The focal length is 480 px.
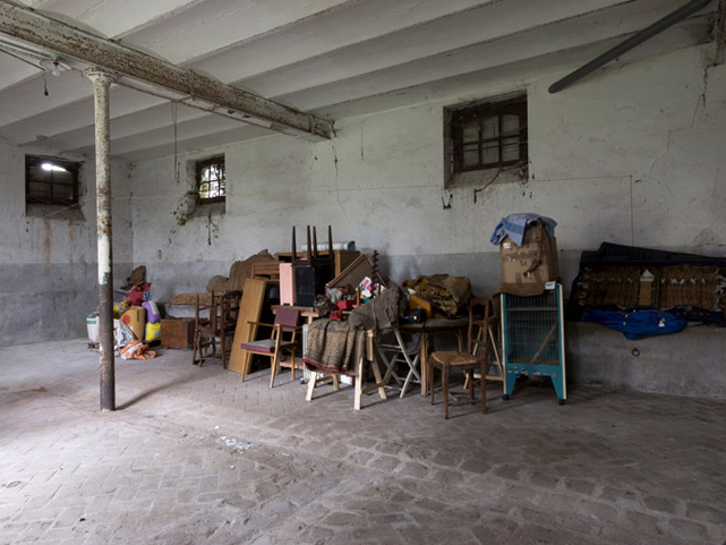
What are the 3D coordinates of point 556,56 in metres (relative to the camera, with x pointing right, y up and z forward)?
(2.24, 2.51, 5.66)

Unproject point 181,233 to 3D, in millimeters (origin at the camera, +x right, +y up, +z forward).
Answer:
(-3851, 818, 10104)

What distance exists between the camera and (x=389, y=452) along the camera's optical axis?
3.82 m

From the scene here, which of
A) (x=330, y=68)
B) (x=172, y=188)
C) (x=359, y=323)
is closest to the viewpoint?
(x=359, y=323)

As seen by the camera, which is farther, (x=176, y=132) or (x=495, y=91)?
(x=176, y=132)

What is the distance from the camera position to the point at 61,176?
9.77 m

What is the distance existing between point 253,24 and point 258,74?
1.05 m

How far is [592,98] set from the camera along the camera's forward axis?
237 inches

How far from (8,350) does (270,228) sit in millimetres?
5073

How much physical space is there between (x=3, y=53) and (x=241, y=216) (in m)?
4.50

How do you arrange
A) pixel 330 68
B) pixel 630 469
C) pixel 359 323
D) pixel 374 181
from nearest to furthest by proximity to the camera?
pixel 630 469 → pixel 359 323 → pixel 330 68 → pixel 374 181

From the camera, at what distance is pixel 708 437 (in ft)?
13.4

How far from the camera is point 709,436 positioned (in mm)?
4110

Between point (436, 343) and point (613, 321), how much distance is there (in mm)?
2328

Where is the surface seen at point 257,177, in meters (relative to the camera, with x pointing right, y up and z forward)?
(-1.98, 1.78, 8.94)

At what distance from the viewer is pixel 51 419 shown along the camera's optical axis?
466 centimetres

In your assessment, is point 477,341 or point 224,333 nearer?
point 477,341

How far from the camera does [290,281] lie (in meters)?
6.32

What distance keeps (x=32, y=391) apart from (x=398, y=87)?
5.99m

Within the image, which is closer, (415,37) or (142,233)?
(415,37)

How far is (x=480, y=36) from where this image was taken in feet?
16.8

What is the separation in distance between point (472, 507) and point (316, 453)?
132cm

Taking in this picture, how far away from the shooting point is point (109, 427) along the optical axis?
14.6 ft
